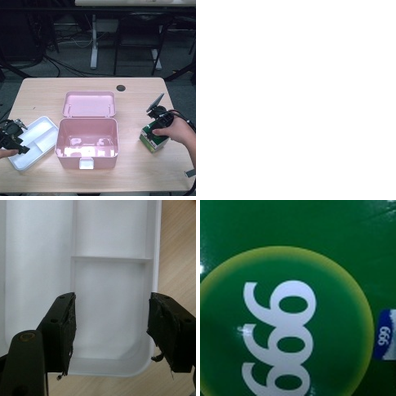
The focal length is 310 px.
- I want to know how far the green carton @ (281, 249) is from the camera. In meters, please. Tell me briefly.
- 0.082 m.
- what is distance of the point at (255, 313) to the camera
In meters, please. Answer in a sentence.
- I'd say 0.085 m.
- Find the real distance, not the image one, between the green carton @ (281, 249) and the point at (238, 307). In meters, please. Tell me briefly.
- Somewhere around 0.020 m.
